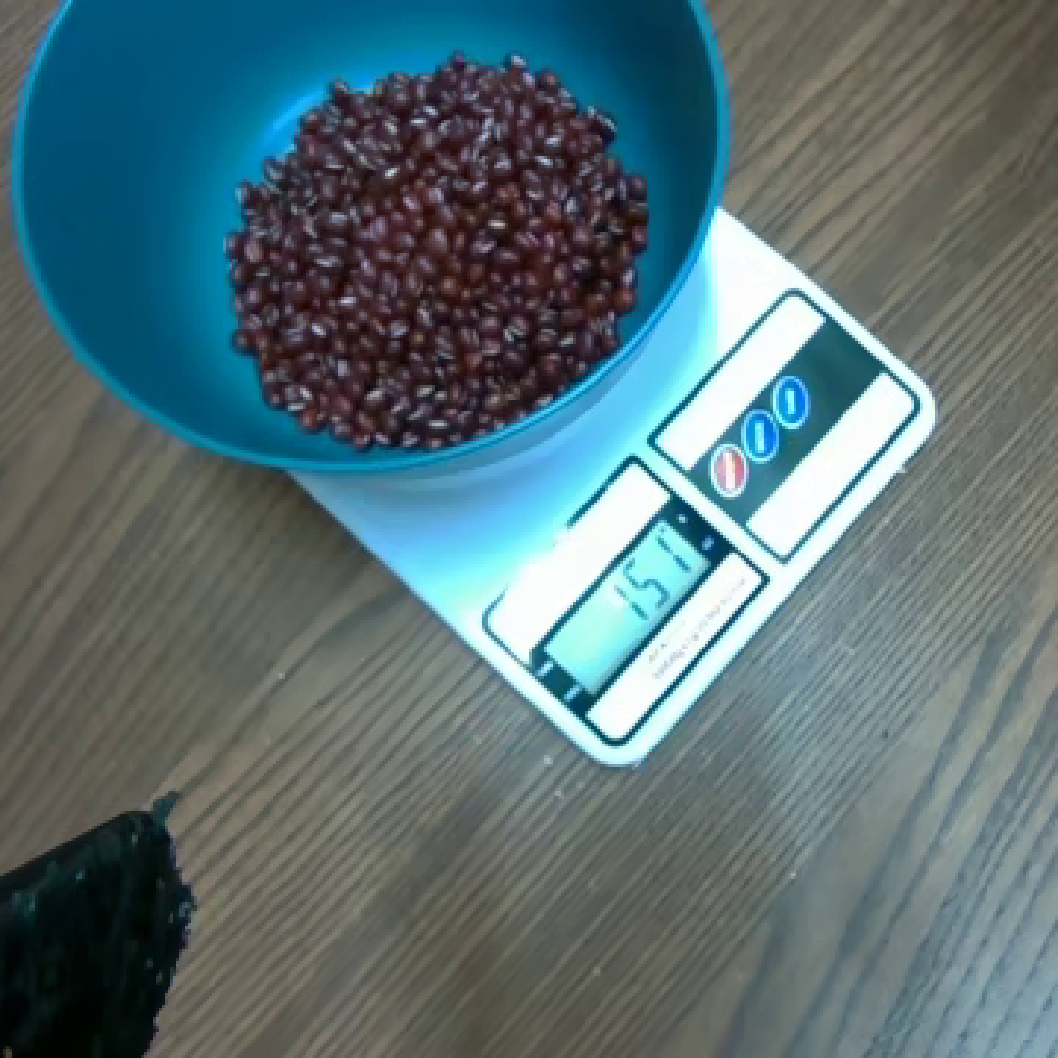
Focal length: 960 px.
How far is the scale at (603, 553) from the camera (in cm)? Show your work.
Real size ≈ 15.1 cm
Edge pixels: (456, 632), (798, 272)
Size in the image = √((798 − 456)² + (632 − 272)²) = 497 px
Depth = focal length × real size ÷ size in the image = 960 × 15.1 ÷ 497 = 29.2 cm
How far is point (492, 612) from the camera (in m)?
0.279
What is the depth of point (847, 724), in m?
0.289
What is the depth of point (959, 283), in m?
0.318
